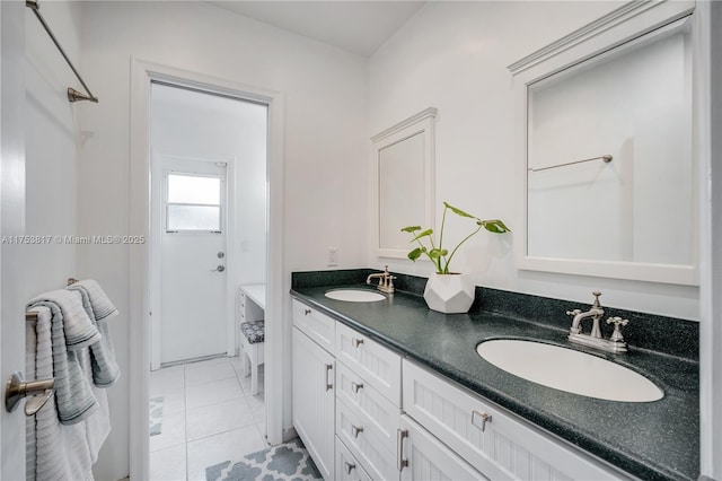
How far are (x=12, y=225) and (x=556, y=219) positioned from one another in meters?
1.45

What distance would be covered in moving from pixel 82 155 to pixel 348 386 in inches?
62.5

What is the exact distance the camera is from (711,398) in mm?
352

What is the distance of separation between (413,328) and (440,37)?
147 cm

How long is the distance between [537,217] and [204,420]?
2290 mm

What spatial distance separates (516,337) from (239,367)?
2.60 m

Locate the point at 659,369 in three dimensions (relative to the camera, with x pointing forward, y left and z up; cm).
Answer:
(79, -74, -32)

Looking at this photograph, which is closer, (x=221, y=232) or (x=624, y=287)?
(x=624, y=287)

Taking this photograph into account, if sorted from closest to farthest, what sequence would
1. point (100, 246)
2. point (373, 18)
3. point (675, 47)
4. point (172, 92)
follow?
point (675, 47), point (100, 246), point (373, 18), point (172, 92)

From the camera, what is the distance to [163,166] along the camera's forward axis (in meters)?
2.95

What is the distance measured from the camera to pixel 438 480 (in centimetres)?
84

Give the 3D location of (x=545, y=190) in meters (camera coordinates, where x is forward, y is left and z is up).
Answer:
(1.20, -0.69, 0.19)

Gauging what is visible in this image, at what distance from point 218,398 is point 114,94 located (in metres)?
2.06

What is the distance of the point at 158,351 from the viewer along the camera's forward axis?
2.87 m

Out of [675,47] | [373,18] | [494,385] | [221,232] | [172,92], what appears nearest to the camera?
[494,385]

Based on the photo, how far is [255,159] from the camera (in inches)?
128

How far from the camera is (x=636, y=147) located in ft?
3.16

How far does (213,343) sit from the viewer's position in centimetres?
313

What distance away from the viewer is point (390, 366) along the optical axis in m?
1.03

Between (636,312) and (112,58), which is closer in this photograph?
(636,312)

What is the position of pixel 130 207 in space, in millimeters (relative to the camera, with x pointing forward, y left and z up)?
(1547, 1123, 162)

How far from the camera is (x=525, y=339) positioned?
1.03 meters

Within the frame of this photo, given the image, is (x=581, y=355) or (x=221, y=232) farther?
(x=221, y=232)
